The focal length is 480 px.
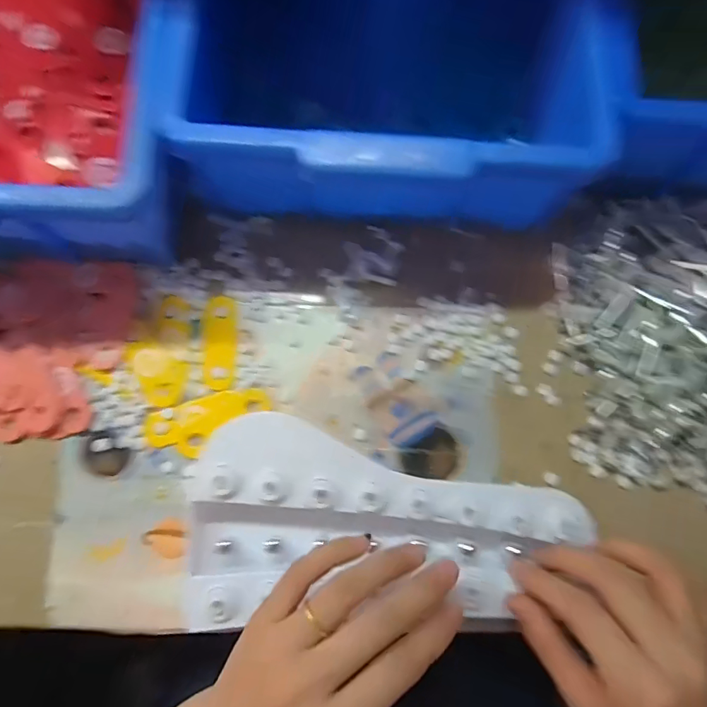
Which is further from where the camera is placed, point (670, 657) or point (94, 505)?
point (94, 505)

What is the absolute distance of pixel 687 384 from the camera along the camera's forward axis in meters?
0.300

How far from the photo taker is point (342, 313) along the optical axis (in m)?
0.326

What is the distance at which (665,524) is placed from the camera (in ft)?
0.978

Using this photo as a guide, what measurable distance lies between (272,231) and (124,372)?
13.8 centimetres

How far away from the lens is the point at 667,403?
0.302m

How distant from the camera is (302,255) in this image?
0.337 m

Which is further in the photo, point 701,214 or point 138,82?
point 701,214

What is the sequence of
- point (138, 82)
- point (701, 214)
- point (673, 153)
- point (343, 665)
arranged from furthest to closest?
point (701, 214) → point (673, 153) → point (138, 82) → point (343, 665)

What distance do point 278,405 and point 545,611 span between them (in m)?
0.191

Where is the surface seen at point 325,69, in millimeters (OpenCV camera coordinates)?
(-20, -199, 346)

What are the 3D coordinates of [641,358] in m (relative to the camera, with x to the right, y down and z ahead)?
(0.184, 0.004, 0.304)

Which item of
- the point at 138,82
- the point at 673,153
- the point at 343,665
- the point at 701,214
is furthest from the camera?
the point at 701,214

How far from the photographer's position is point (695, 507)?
302 millimetres

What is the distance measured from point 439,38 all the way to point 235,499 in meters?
0.336

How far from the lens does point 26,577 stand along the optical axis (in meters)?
0.283

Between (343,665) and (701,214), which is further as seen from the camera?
(701,214)

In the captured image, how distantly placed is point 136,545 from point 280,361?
14.3cm

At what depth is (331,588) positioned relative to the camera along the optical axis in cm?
20.5

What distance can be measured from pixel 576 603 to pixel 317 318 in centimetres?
22.0

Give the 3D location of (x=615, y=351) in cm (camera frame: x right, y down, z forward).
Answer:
(17.1, -0.1, 31.1)

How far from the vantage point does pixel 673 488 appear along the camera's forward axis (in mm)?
304

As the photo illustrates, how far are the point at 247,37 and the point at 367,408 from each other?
0.816 ft
